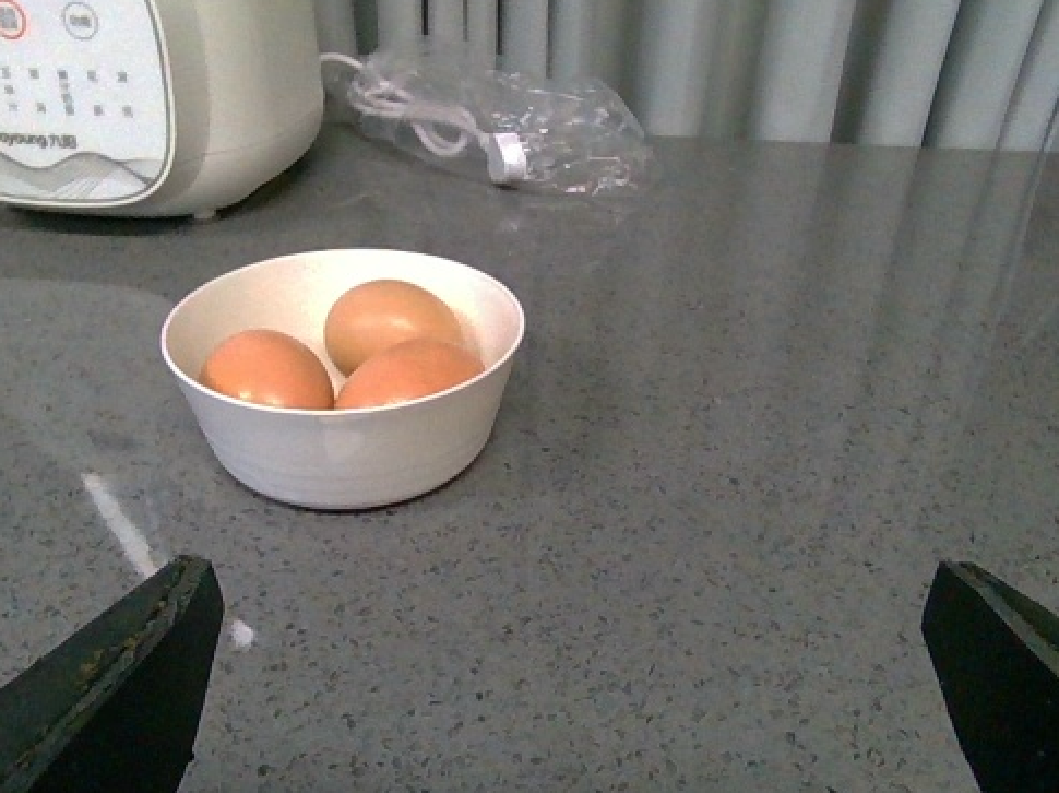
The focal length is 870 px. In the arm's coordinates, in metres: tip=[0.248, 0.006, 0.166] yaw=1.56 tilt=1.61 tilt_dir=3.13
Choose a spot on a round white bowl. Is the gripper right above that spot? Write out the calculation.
Round white bowl: pixel (343, 446)
Spot straight below the gripper: below the picture
Gap right in the picture ≈ -0.050 m
Gap up in the picture ≈ 0.135 m
Picture right, in the arm's axes = (cos(yaw), sin(yaw)) = (cos(1.56), sin(1.56)) = (0.011, 1.000)
Picture up, in the arm's axes = (-sin(yaw), cos(yaw)) = (-1.000, 0.011)
Move = gap right × picture right + gap up × picture up = -0.050 × (0.011, 1.000) + 0.135 × (-1.000, 0.011) = (-0.136, -0.049) m
Goal = tip + move = (0.248, 0.006) + (-0.136, -0.049) = (0.112, -0.043) m
Length of the move = √((-0.136)² + (-0.049)²) = 0.145 m
Lined up (within 0.02 m)? 0.145 ≥ 0.02, so no
